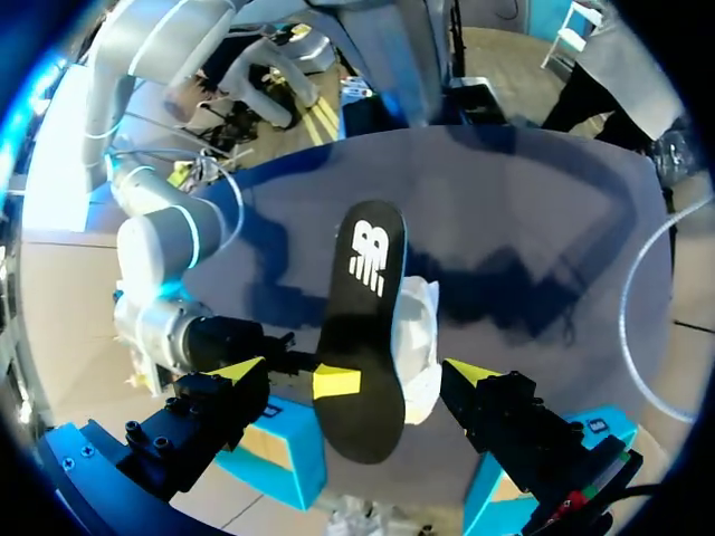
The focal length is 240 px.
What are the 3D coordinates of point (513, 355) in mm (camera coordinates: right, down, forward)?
(302, 158, 360)

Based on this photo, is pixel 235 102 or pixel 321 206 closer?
pixel 321 206

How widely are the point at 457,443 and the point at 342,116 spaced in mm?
1309

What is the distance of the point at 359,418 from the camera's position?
0.190 m

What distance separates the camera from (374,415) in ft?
0.609

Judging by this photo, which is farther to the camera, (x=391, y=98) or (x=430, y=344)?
(x=391, y=98)

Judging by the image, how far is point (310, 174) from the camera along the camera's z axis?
1.720 ft

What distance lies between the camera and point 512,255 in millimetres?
369

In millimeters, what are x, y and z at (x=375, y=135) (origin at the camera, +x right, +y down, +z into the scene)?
(46, -310, 468)

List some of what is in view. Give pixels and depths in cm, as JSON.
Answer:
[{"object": "black insole", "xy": [363, 303], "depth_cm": 18.6}, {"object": "white shoe", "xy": [421, 336], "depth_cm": 38.4}]

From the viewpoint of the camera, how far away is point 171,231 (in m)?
0.238

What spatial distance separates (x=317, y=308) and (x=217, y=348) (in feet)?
1.068

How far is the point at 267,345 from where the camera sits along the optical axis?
0.220m

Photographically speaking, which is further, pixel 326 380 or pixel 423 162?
pixel 423 162

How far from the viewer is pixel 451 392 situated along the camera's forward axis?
88 millimetres

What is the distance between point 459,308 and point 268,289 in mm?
437

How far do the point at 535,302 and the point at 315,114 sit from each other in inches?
69.56

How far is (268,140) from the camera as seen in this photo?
1.602m
